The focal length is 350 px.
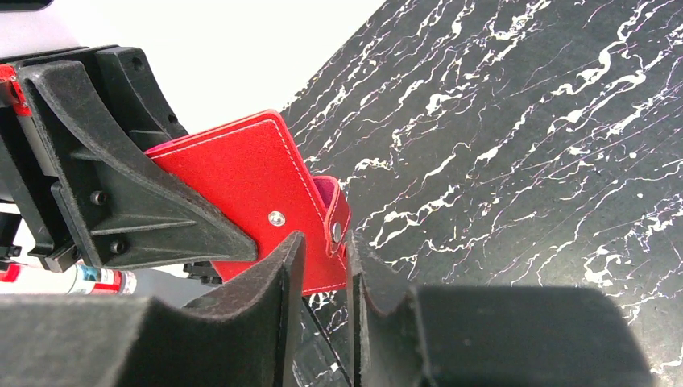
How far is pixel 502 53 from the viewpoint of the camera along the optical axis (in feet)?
1.701

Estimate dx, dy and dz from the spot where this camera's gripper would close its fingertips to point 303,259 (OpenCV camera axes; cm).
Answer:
(-0.9, 0.9, 0.3)

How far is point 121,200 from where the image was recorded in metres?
0.172

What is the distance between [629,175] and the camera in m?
0.392

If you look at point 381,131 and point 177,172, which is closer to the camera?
point 177,172

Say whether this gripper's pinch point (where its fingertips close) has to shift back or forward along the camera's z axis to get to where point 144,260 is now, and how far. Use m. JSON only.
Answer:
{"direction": "forward", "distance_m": 0.033}

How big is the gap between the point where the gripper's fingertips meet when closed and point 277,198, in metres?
0.034

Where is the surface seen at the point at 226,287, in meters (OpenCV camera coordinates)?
(-0.028, 0.022, 0.086)

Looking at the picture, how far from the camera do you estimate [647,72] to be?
0.417 meters

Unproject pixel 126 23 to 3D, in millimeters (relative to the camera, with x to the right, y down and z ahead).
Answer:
(-332, -267, 532)

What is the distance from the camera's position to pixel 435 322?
33 millimetres

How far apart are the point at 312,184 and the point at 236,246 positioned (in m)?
0.055

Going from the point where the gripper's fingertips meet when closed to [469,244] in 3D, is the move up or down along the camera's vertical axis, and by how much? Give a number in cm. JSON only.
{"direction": "down", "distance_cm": 4.4}

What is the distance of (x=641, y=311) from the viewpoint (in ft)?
1.148

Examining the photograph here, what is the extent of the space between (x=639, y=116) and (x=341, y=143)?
1.340 feet

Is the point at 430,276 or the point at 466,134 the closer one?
the point at 430,276

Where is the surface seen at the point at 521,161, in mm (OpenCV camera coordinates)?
(235, -46, 455)

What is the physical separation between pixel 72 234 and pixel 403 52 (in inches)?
22.61

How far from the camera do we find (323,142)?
638mm

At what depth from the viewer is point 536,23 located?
20.03 inches

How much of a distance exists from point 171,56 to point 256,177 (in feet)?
1.820

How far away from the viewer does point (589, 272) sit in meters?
0.381

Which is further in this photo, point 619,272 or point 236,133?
point 619,272

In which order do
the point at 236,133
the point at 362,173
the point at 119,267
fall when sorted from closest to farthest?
the point at 236,133, the point at 119,267, the point at 362,173

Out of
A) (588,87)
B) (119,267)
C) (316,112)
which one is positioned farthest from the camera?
(316,112)

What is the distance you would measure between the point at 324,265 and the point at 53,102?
0.136 metres

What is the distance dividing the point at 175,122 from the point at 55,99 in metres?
0.062
